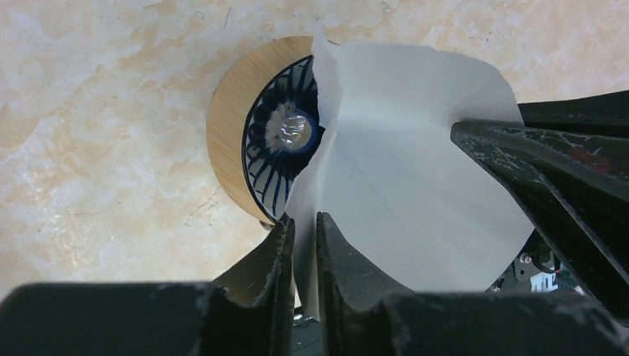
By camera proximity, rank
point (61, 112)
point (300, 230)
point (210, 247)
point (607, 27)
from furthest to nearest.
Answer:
1. point (607, 27)
2. point (210, 247)
3. point (61, 112)
4. point (300, 230)

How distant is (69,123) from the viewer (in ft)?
0.905

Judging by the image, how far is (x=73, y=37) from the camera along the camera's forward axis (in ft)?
0.864

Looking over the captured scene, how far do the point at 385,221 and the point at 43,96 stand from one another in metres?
0.267

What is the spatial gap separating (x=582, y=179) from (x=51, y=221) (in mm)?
343

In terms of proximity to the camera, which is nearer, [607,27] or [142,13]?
[142,13]

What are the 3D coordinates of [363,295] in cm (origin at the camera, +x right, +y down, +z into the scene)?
(0.9, 2.3, 7.1)

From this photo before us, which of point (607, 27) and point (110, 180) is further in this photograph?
point (607, 27)

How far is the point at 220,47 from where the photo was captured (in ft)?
0.979

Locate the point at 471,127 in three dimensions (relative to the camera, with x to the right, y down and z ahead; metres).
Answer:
(0.054, -0.018, 0.127)

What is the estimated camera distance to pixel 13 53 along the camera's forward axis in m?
0.254

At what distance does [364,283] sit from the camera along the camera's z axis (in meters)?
0.078

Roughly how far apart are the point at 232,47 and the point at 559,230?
10.45 inches

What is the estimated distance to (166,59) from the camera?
287 mm

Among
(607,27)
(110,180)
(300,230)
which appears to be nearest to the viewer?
(300,230)

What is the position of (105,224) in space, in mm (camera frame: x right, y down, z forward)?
(-176, 39, 302)

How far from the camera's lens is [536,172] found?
112 mm

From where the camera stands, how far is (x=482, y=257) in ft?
0.574

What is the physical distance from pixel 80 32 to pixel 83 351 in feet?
1.006

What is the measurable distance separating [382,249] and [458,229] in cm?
3.7

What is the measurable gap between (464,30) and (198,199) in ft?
1.016

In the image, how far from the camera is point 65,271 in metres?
0.301

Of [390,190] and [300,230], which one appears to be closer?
[300,230]
